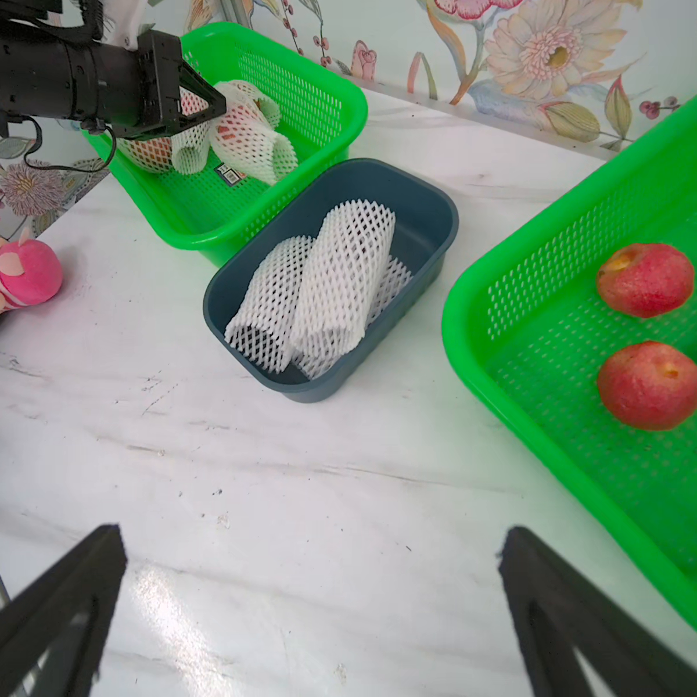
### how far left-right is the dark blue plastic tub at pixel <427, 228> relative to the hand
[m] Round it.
Best guess: 0.12 metres to the right.

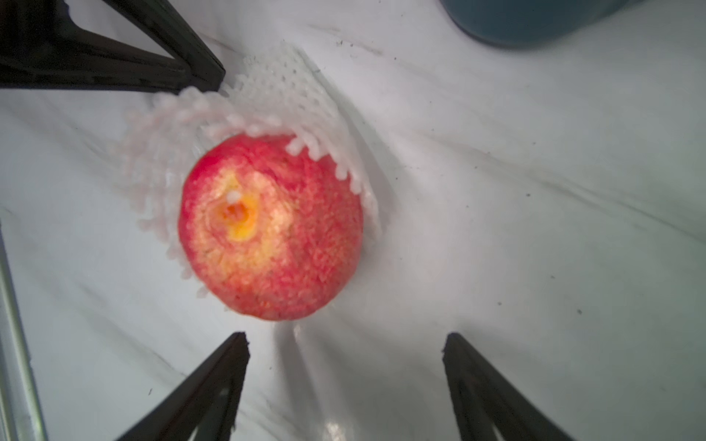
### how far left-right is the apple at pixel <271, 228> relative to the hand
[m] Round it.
Best guess: 0.02 metres to the left.

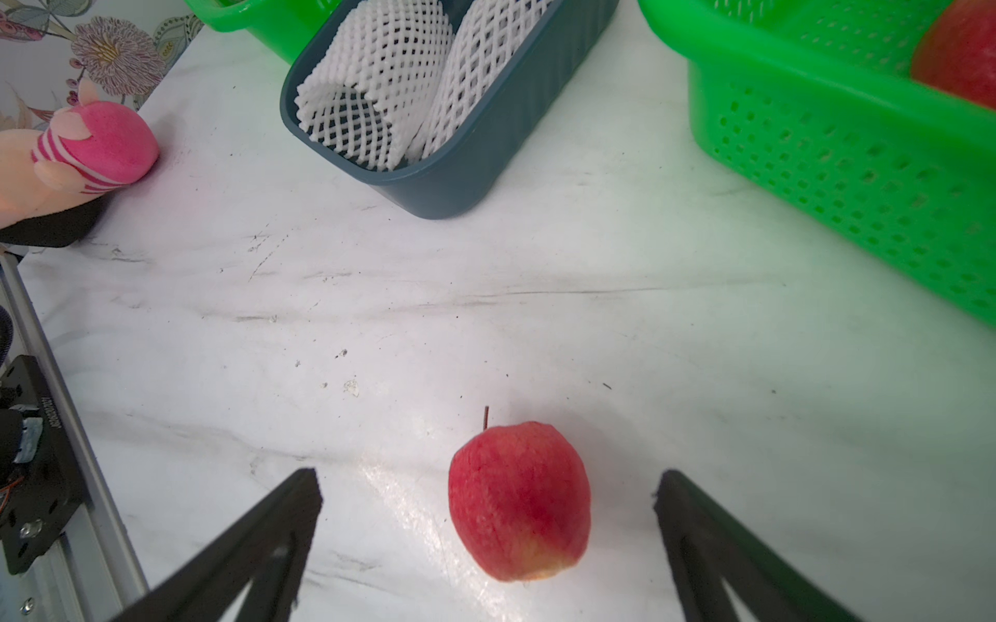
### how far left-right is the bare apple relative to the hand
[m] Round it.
Best guess: 0.01 metres to the right.

